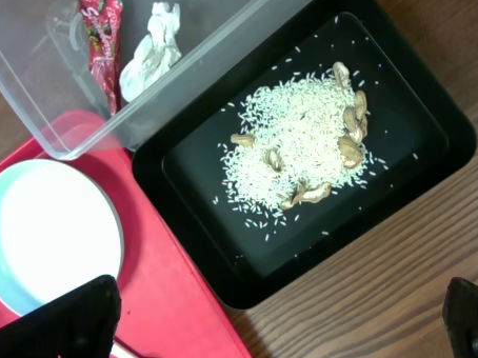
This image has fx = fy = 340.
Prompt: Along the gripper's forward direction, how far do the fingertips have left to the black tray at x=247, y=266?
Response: 0.207 m forward.

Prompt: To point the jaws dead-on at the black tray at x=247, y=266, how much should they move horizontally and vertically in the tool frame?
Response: It's 0.036 m left and 0.168 m down.

